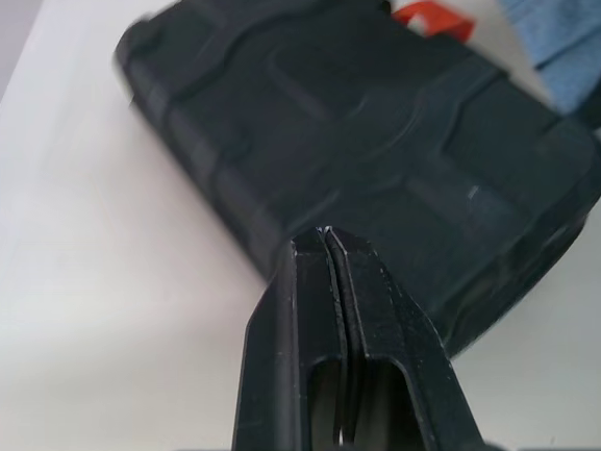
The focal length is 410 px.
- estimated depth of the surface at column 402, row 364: 5.7 centimetres
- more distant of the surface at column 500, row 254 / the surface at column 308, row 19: the surface at column 308, row 19
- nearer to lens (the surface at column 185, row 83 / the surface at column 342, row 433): the surface at column 342, row 433
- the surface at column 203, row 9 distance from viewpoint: 22.4 centimetres
